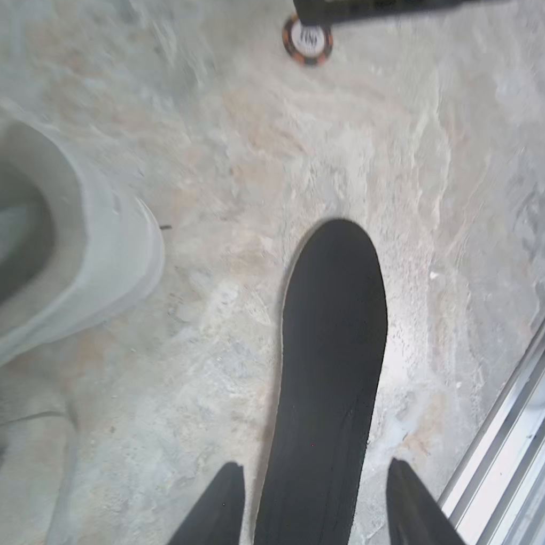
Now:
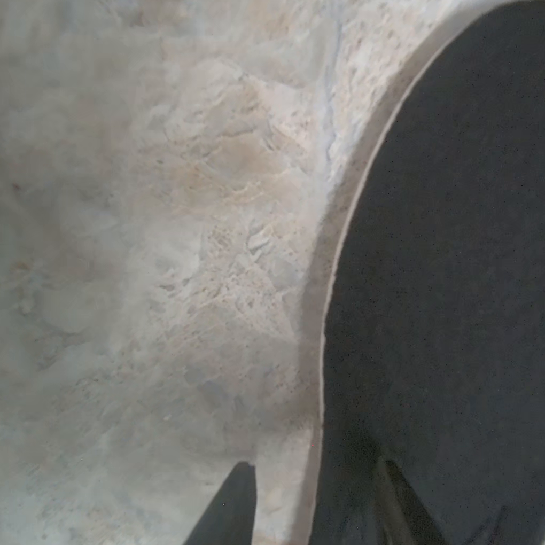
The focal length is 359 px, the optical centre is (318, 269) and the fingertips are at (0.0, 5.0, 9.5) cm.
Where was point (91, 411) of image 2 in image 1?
[187, 356]
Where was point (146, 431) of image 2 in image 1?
[209, 365]
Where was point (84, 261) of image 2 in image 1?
[195, 293]
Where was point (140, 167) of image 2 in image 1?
[220, 261]
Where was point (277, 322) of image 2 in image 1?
[264, 317]
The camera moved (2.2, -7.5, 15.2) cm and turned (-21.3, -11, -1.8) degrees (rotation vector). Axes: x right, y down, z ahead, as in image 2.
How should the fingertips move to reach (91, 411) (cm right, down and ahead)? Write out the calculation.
Match in image 1: (187, 356)
Lens distortion: small
With the camera's turn undone = (187, 356) rotated by (21.3, 11, 1.8) degrees = (263, 216)
Shift in y = 216 − 411 = -195 px
Pixels from centre = 216 − 269 = -53 px
Depth = (focal length × move down − pixels from centre × move ahead) / shift = (359 × (-7.5) − (-53) × 15.2) / (-195) = (-2692.5 − (-805.6)) / (-195) = -1886.9 / (-195) = 9.7 cm
Right of the camera ≈ -6.1 cm
Down from the camera ≈ 3.5 cm
From the fingertips = (right, down, depth) − fingertips = (-6.1, 3.5, 9.7) − (0.0, 5.0, 9.5) = (-6.1, -1.5, 0.2) cm
Would closing now pinch that exact spot? no
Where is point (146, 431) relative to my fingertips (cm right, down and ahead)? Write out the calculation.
Match in image 1: (209, 365)
Lens distortion: small
With the camera's turn undone = (209, 365) rotated by (21.3, 11, 1.8) degrees = (283, 226)
Shift in y = 226 − 431 = -205 px
Pixels from centre = 226 − 269 = -43 px
Depth = (focal length × move down − pixels from centre × move ahead) / shift = (359 × (-7.5) − (-43) × 15.2) / (-205) = (-2692.5 − (-653.6)) / (-205) = -2038.9 / (-205) = 9.9 cm
Right of the camera ≈ -4.8 cm
Down from the camera ≈ 4.2 cm
From the fingertips = (right, down, depth) − fingertips = (-4.8, 4.2, 9.9) − (0.0, 5.0, 9.5) = (-4.8, -0.8, 0.4) cm
Would closing now pinch that exact spot? maybe
